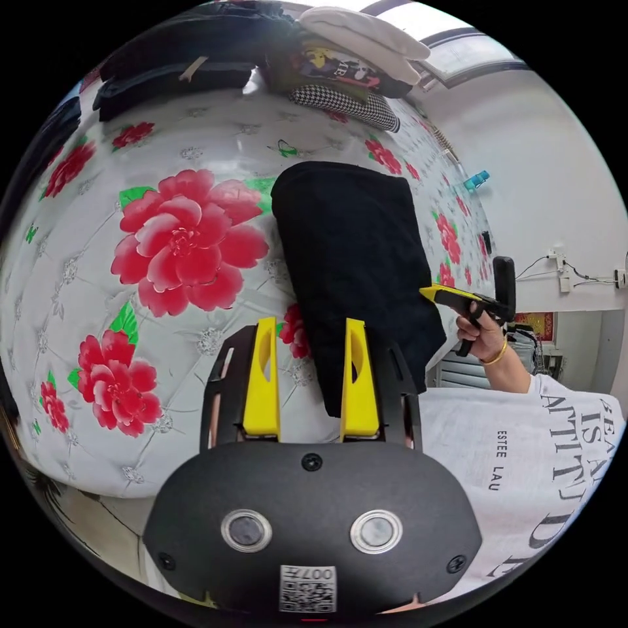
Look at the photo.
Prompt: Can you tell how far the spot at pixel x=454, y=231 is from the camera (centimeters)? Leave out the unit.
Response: 56.0

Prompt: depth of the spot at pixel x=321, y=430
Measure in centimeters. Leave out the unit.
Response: 24.1

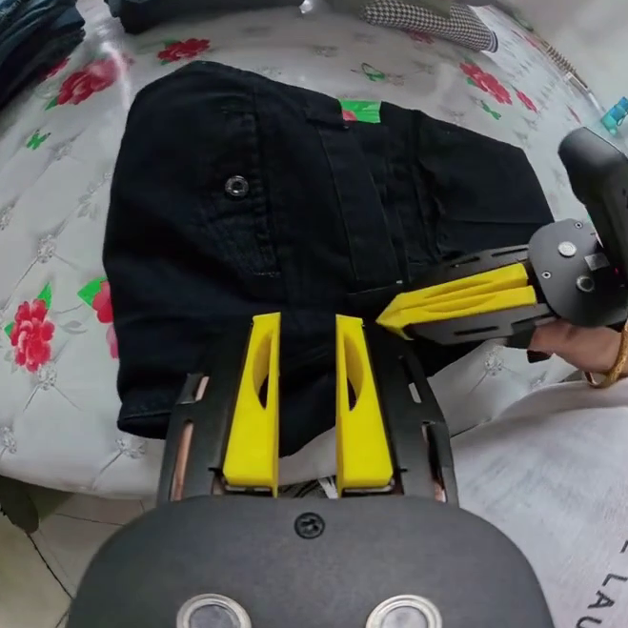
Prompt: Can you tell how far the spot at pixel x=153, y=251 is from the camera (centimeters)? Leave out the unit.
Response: 18.2

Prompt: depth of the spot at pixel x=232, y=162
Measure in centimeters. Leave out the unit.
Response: 18.2

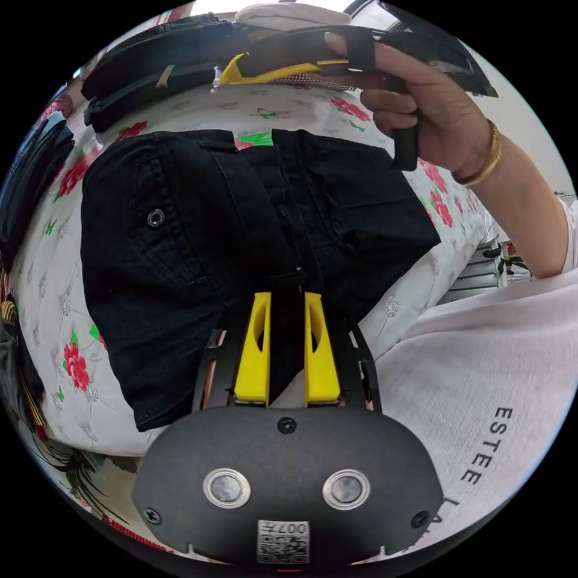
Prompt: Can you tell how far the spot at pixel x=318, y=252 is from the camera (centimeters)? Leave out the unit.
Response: 19.6

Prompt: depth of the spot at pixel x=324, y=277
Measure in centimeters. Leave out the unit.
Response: 19.4

